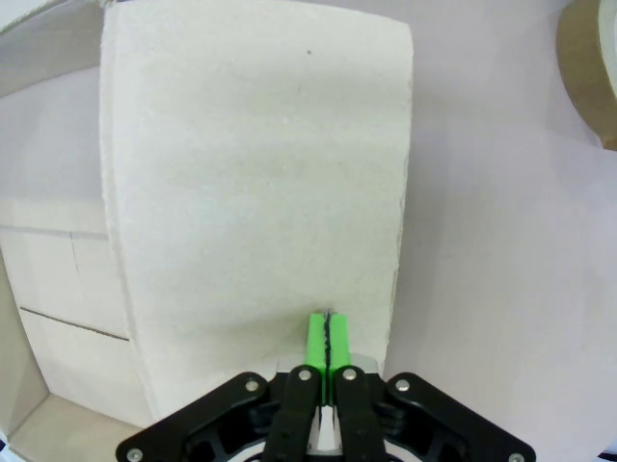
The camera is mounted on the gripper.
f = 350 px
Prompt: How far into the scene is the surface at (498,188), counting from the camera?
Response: 7.6 inches

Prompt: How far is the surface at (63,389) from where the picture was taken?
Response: 11.7 inches

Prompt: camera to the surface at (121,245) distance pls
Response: 4.6 inches

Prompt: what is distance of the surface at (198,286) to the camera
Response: 4.8 inches

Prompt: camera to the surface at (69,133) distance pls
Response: 8.0 inches

